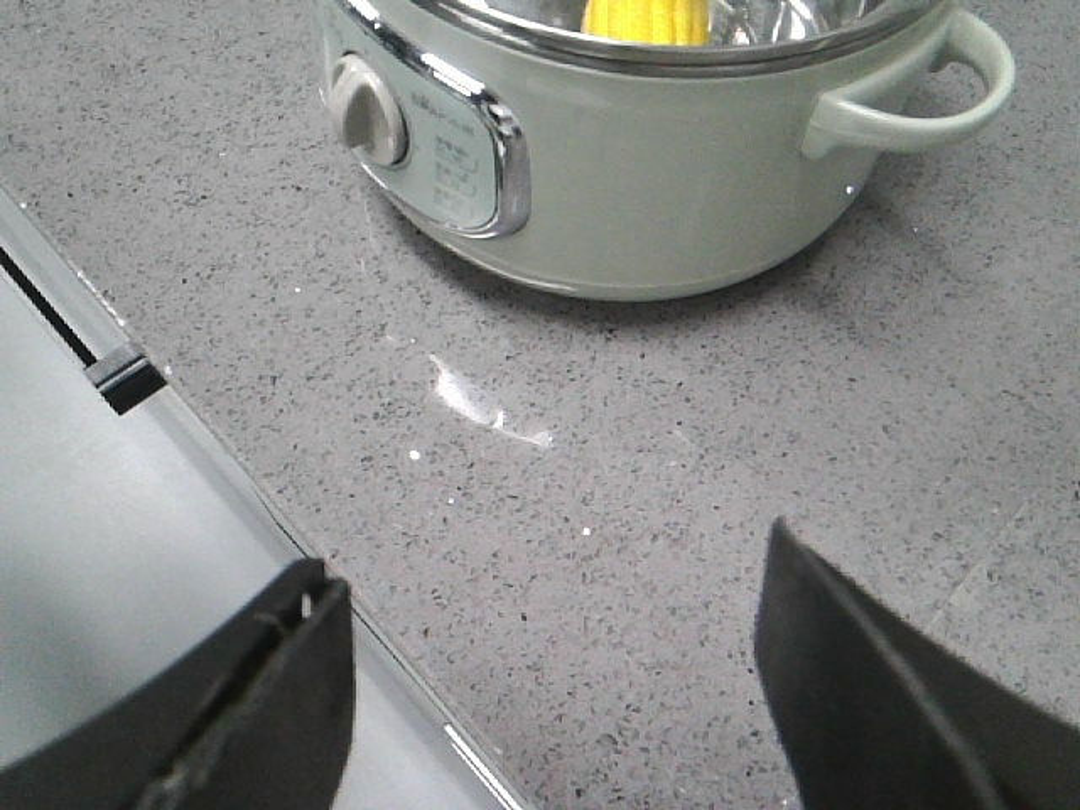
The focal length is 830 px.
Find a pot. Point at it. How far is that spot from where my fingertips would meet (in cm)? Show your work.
Where the fingertips would meet: at (555, 613), depth ≈ 11.7 cm
Pot: at (591, 167), depth ≈ 27.4 cm
Ahead = object depth - fingertip depth = 27.4 - 11.7 = 15.7 cm
Right of the fingertips ≈ 1.6 cm
Down from the fingertips ≈ -10.4 cm
Straight-line distance = sqrt(ahead^2 + right^2 + down^2) = sqrt(15.7^2 + 1.6^2 + (-10.4)^2) = 18.9 cm
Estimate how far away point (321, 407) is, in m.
0.33
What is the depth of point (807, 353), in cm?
35.7
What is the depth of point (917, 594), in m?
0.31
